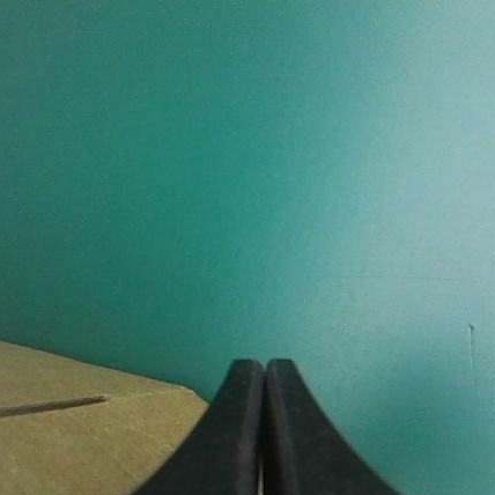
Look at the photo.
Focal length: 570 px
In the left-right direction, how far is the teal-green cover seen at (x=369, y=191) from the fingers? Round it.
Right 2 inches.
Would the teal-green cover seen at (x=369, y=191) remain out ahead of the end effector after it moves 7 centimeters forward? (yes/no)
Yes.
